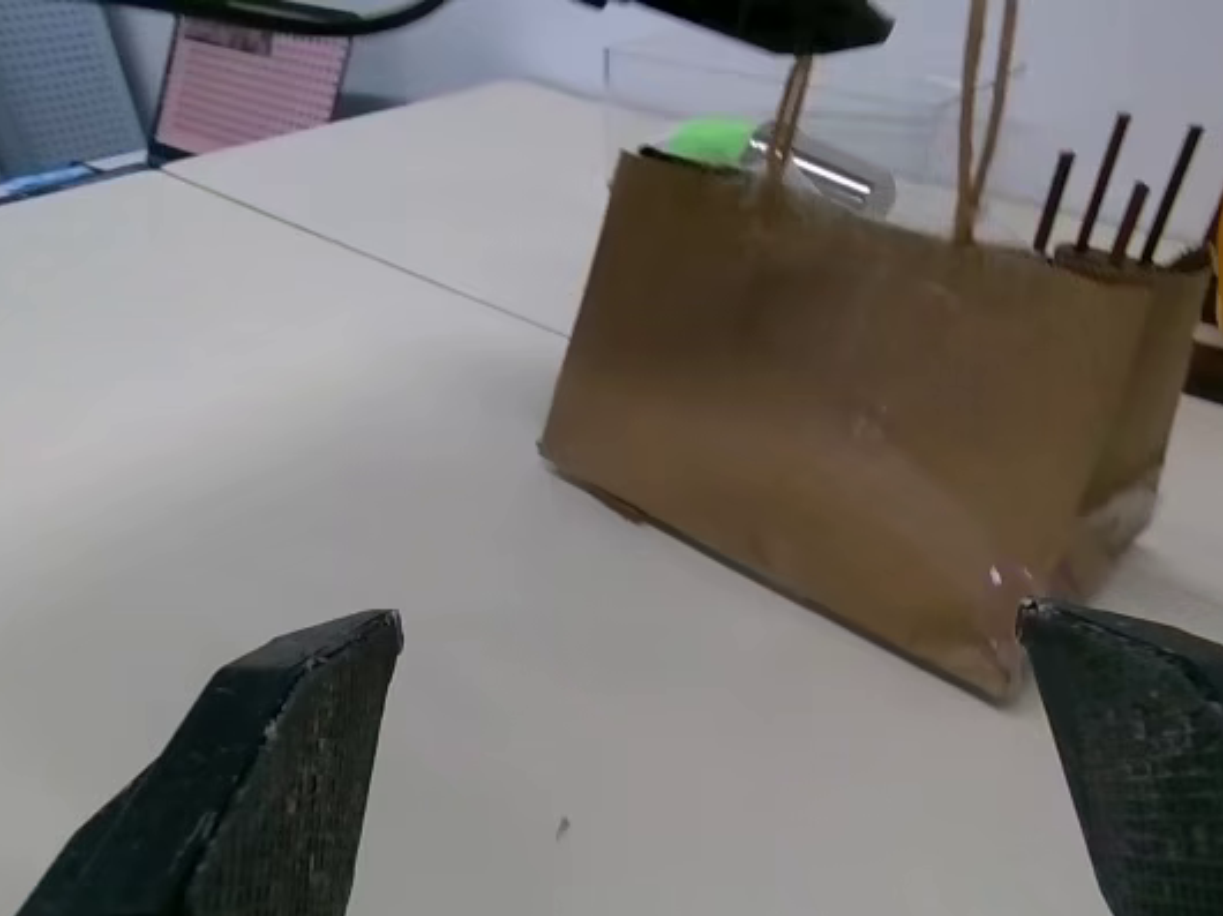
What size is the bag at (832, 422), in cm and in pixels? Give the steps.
Actual size ≈ 20.9 cm
Edges: (565, 359), (1151, 498)
Size in the image = √((1151 - 565)² + (498 - 359)²) = 602 px
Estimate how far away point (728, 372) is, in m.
0.312
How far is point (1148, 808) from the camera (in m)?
0.078
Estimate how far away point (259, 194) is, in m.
0.609
